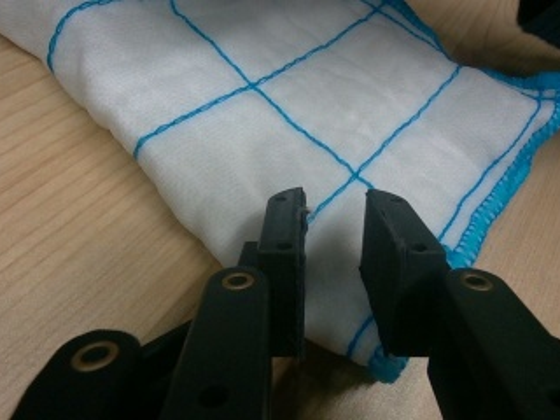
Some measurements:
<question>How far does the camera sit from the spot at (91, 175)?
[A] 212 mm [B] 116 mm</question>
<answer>B</answer>
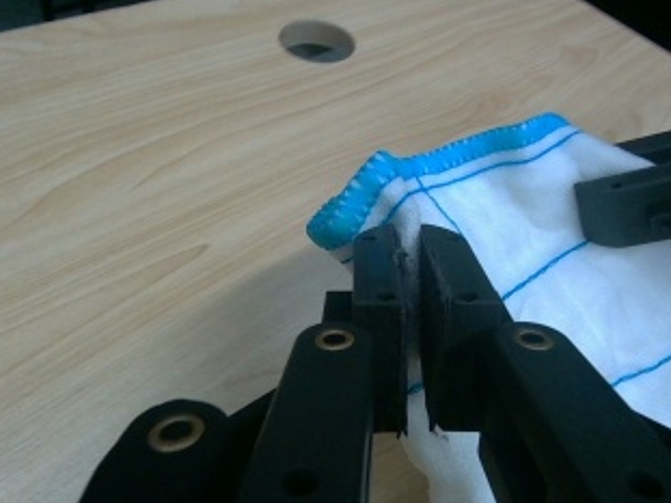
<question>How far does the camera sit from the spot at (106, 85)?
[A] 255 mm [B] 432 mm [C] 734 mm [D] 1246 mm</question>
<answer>A</answer>
